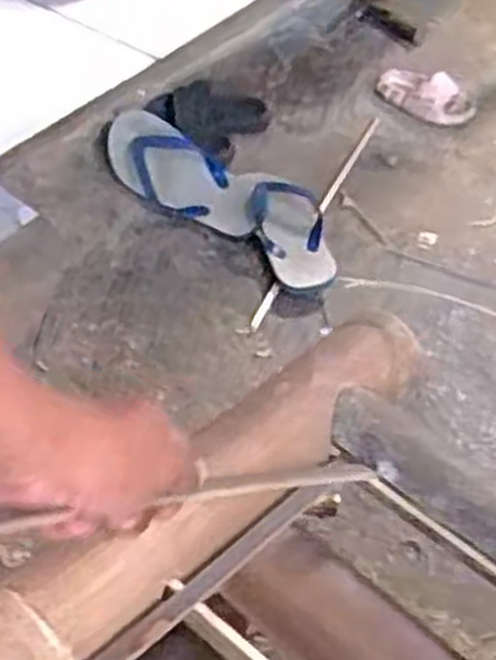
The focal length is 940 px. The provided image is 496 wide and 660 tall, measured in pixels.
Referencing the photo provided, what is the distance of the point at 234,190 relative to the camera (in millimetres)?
1393

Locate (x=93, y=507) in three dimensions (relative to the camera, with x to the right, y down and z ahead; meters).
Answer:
(-0.075, 0.086, 0.455)

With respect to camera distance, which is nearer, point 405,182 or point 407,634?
point 407,634

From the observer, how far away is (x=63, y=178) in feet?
4.773

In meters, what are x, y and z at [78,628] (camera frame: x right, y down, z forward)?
(-0.103, 0.183, 0.570)

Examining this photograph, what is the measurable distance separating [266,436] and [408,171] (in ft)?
3.109

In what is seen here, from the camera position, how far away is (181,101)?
1.637 meters

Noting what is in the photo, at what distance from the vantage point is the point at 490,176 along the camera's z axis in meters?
1.469

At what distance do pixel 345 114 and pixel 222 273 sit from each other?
455mm

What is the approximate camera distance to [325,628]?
0.633 m

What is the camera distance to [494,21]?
6.093ft

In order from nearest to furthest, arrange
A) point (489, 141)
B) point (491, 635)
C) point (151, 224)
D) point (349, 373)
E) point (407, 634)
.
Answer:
point (407, 634), point (349, 373), point (491, 635), point (151, 224), point (489, 141)

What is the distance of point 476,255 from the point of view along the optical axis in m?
1.371

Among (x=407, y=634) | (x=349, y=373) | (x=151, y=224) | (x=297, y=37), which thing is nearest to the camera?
(x=407, y=634)

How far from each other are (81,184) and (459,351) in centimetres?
62.4

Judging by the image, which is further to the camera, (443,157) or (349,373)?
(443,157)

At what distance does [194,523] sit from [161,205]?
871mm

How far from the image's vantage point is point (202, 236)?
1385 mm

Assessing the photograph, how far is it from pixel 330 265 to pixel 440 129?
42.9 cm

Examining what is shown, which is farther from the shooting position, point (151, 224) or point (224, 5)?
point (224, 5)

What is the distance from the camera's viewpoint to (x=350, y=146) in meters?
1.586

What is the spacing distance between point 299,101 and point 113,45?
34.5cm

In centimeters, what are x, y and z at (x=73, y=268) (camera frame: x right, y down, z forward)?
(-23.2, -8.1, 126.9)
